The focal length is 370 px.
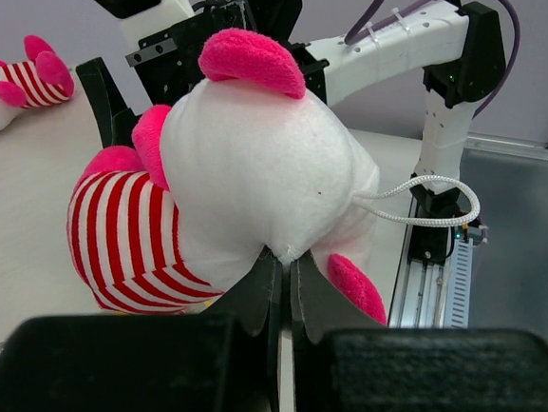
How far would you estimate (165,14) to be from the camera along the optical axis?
27.5 centimetres

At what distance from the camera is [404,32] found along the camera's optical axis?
393 millimetres

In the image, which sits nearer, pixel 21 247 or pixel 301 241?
pixel 301 241

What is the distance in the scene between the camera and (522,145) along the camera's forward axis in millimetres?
856

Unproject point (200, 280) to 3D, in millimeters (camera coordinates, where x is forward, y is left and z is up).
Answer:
(172, 34, -34)

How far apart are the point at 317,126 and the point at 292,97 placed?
13 millimetres

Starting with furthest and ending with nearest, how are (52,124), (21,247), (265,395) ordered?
(52,124) → (21,247) → (265,395)

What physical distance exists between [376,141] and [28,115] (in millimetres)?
745

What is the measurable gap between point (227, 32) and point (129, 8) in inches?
7.75

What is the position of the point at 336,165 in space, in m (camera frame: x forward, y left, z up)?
(0.124, -0.021, 0.014)

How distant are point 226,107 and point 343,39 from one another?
0.327m

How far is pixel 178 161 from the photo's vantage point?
0.141 meters

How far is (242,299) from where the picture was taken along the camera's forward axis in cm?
8.9

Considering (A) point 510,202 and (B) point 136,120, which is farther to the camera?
(A) point 510,202

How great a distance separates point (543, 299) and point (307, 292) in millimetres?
741

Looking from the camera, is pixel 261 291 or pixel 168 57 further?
pixel 168 57

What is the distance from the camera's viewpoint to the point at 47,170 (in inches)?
19.07

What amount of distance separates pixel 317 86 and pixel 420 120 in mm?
641

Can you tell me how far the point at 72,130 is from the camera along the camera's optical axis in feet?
1.749

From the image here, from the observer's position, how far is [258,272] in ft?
0.350

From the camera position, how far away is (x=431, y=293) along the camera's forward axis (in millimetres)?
676

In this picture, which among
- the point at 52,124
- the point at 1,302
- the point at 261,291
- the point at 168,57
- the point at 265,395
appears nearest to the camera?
the point at 265,395

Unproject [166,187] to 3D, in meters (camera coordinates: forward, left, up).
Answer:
(0.169, 0.049, 0.008)
